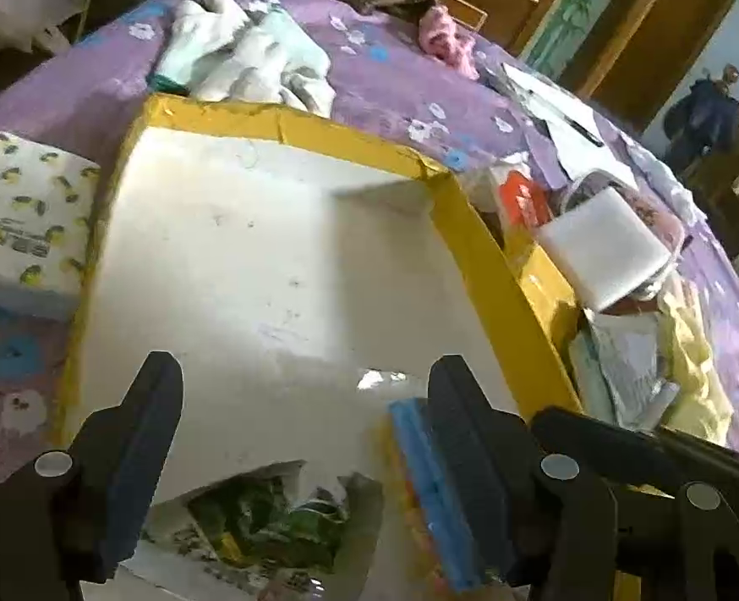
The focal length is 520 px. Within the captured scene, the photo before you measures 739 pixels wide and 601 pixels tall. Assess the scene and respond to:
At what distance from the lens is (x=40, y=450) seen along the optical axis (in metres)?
0.137

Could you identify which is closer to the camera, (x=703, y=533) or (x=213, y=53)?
(x=703, y=533)

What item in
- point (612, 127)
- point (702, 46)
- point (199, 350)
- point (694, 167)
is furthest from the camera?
point (702, 46)

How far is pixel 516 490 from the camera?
0.256 ft

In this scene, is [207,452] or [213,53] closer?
[207,452]

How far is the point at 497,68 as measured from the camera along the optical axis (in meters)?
0.686

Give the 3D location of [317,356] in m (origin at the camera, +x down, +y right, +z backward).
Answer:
(0.024, -0.022, -0.220)

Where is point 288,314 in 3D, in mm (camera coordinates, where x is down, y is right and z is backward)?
(6, -35, -227)

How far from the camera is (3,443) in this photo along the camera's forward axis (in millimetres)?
131

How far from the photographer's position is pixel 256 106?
0.843 ft

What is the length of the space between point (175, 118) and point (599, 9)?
149.4 cm

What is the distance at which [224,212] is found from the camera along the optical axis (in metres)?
0.246

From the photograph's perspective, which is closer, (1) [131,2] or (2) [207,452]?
(2) [207,452]

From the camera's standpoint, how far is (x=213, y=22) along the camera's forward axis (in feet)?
1.049

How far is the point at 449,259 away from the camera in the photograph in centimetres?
29.3

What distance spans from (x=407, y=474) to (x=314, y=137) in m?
0.183

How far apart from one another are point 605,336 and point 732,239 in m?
3.337

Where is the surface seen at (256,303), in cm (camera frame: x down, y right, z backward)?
(0.2, -4.8, -22.2)

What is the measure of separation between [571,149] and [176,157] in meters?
0.521

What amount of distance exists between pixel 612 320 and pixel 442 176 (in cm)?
14.1

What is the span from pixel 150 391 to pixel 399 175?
235mm

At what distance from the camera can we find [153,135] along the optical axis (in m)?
0.240

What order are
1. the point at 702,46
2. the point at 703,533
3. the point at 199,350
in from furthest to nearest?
1. the point at 702,46
2. the point at 199,350
3. the point at 703,533
